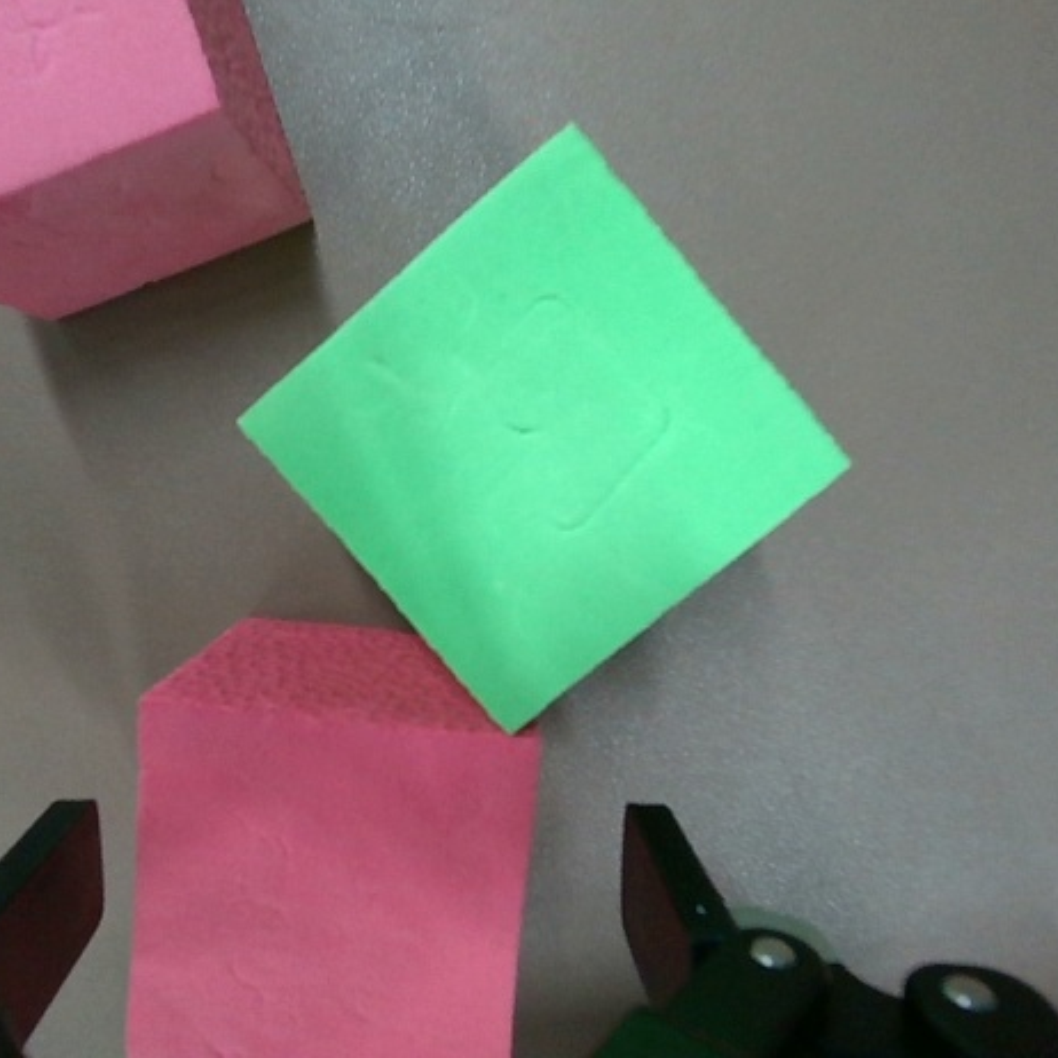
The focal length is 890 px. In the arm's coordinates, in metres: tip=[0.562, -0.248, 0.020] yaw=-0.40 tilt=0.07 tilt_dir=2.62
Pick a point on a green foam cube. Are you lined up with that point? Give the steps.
Green foam cube: at (546, 475)
Where the gripper would land: (361, 853)
Gap right in the picture ≈ 0.032 m
Gap up in the picture ≈ 0.070 m
Picture right, in the arm's axes = (cos(yaw), sin(yaw)) = (cos(-0.40), sin(-0.40)) = (0.921, -0.389)
Picture up, in the arm's axes = (-sin(yaw), cos(yaw)) = (0.389, 0.921)
Move = gap right × picture right + gap up × picture up = 0.032 × (0.921, -0.389) + 0.070 × (0.389, 0.921) = (0.057, 0.052) m
Target = tip + move = (0.562, -0.248) + (0.057, 0.052) = (0.619, -0.196) m
Length of the move = √(0.057² + 0.052²) = 0.077 m
Lined up (within 0.02 m)? 0.077 ≥ 0.02, so no
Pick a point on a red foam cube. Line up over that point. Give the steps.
Red foam cube: at (330, 878)
Where the gripper would land: (361, 853)
Gap right in the picture ≈ 0.000 m
Gap up in the picture ≈ 0.011 m (as if seen from straight overhead; perspective puts the point's pixel below the landing spot)
Picture right, in the arm's axes = (cos(yaw), sin(yaw)) = (cos(-0.40), sin(-0.40)) = (0.921, -0.389)
Picture up, in the arm's axes = (-sin(yaw), cos(yaw)) = (0.389, 0.921)
Move = gap right × picture right + gap up × picture up = 0.000 × (0.921, -0.389) + 0.011 × (0.389, 0.921) = (0.004, 0.010) m
Target = tip + move = (0.562, -0.248) + (0.004, 0.010) = (0.566, -0.238) m
Length of the move = √(0.004² + 0.010²) = 0.011 m
Lined up before moving (within 0.02 m)? 0.011 < 0.02, so yes
